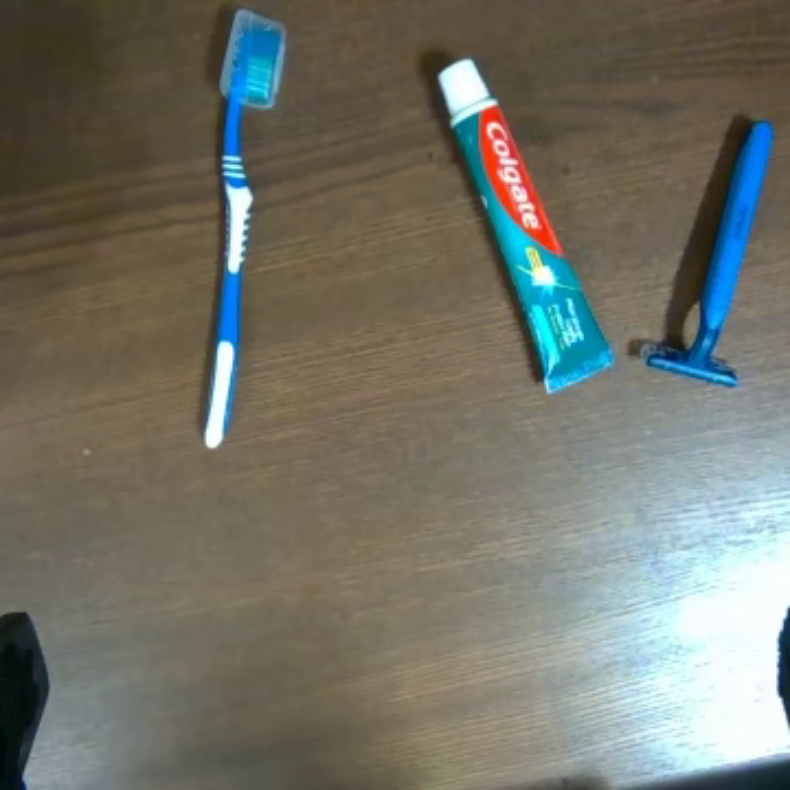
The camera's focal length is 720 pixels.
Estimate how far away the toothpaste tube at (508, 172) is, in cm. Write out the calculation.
Physical span: about 14.5 cm
Edges: (468, 60), (582, 378)
Span in the image = sqrt((582 - 468)^2 + (378 - 60)^2) = 338 px
Depth = focal length * physical span / span in the image = 720 * 14.5 / 338 = 30.9 cm
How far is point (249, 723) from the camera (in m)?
0.347
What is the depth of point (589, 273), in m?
0.323
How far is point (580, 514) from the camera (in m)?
0.333
